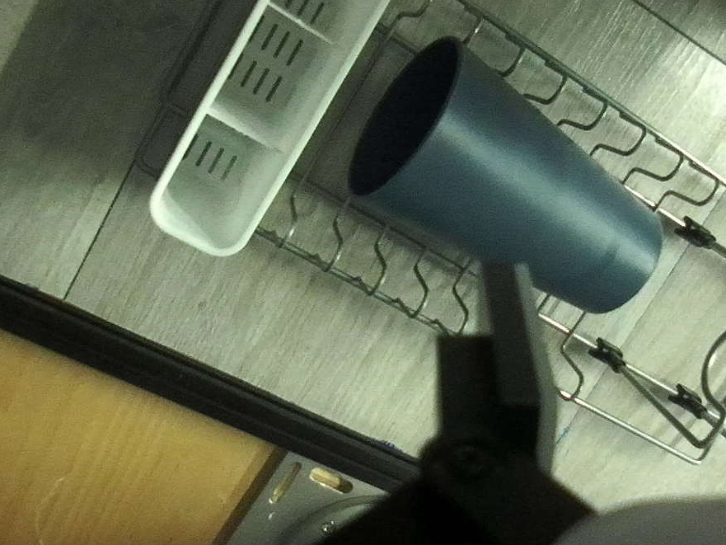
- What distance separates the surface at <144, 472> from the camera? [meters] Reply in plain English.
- 0.527 meters.
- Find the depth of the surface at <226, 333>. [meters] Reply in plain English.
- Approximately 0.506 meters.
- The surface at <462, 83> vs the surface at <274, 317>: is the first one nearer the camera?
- yes
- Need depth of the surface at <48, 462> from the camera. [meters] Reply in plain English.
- Its depth is about 0.517 meters.
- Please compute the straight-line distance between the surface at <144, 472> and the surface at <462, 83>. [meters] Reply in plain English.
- Roughly 0.295 meters in a straight line.
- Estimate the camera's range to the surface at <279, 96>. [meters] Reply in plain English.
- It's roughly 0.436 meters from the lens.
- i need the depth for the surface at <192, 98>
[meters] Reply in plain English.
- The surface at <192, 98> sits about 0.461 meters away.
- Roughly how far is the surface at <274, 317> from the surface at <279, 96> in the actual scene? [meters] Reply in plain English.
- Around 0.132 meters, point to point.
